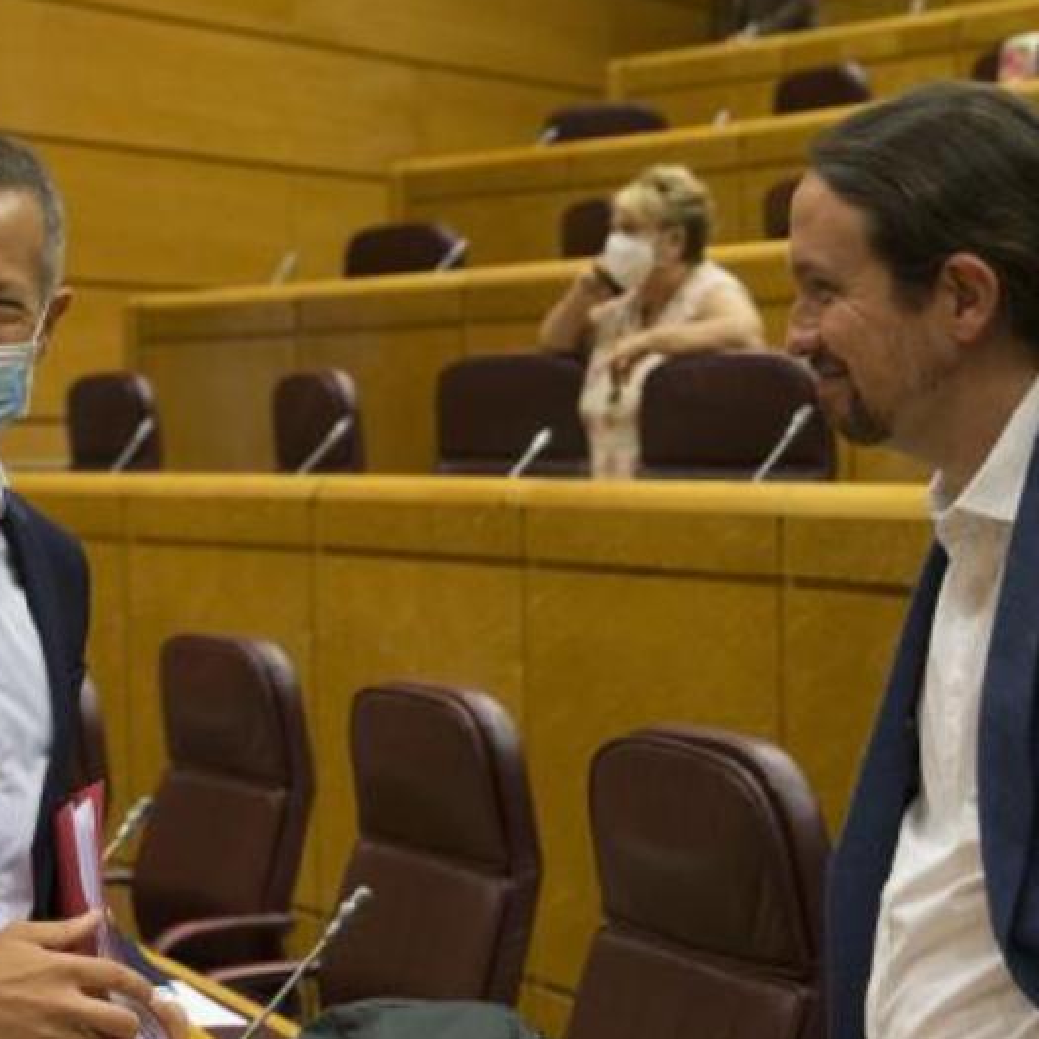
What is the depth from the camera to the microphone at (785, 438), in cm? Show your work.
Edge pixels: (812, 403), (759, 482)
True size across the view ≈ 15.5 cm
Size in the image = √((812 - 759)² + (482 - 403)²) = 95 px
Focal length ≈ 2080 px
Depth = focal length · true size / size in the image = 2080 · 15.5 / 95 = 339.4 cm
